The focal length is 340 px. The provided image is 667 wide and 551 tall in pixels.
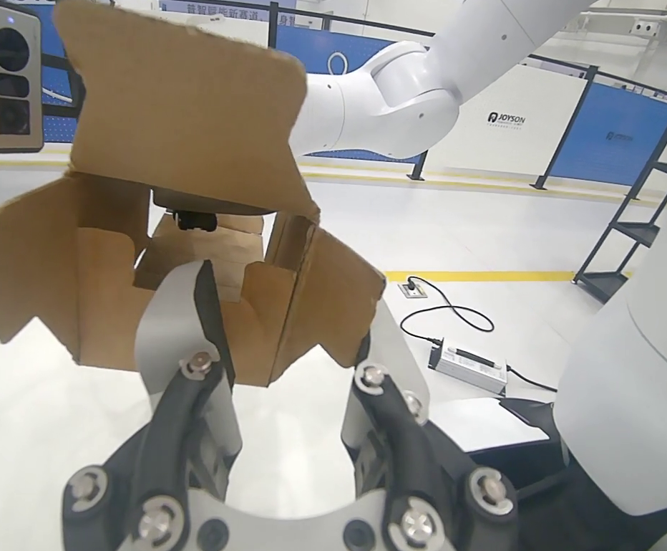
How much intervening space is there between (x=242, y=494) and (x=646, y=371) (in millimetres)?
389

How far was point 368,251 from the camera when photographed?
6.934ft

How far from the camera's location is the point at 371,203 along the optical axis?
2746 mm

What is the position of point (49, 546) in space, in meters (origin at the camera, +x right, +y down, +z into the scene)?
(-0.234, 0.225, 0.230)

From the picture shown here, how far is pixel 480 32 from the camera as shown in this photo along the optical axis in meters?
0.37

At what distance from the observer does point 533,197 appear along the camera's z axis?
11.412ft

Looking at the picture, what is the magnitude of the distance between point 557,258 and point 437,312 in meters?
1.27

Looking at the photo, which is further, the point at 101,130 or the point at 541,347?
the point at 541,347

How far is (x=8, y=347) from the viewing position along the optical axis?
1.227 feet

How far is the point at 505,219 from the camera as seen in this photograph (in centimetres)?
286.1

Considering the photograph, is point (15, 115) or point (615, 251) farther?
point (615, 251)

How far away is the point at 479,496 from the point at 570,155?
4.48 meters

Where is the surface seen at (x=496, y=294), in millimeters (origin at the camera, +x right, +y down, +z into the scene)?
(868, 101, 1925)

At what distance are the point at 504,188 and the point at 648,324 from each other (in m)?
3.64

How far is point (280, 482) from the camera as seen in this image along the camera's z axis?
330 mm

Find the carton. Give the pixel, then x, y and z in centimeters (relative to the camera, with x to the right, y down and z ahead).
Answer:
[189, 127], at (-2.9, -3.0, 6.6)

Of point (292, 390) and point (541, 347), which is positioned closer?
point (292, 390)

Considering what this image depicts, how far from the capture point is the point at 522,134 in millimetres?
3506
